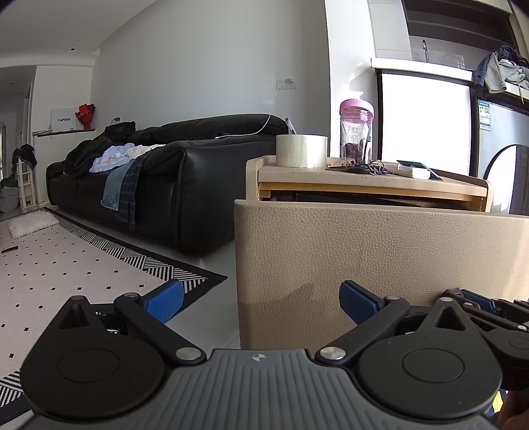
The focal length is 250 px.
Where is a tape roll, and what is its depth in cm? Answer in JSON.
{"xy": [302, 150], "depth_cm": 38.9}
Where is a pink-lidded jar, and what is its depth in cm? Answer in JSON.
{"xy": [356, 132], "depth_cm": 38.1}
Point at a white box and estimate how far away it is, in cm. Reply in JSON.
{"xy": [413, 171], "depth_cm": 31.7}
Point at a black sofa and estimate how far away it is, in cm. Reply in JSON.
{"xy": [148, 185], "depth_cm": 103.3}
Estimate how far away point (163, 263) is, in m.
1.026
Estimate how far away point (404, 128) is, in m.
0.949
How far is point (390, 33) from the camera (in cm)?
107.3
